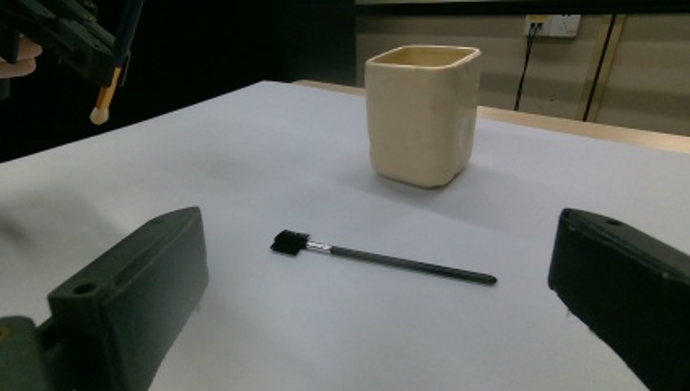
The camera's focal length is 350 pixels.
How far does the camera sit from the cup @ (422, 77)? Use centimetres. around 27 cm
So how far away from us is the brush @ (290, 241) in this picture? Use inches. around 11 in
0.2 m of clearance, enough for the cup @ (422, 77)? yep
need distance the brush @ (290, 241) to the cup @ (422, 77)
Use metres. around 0.16 m
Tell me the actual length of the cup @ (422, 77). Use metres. around 0.14 m
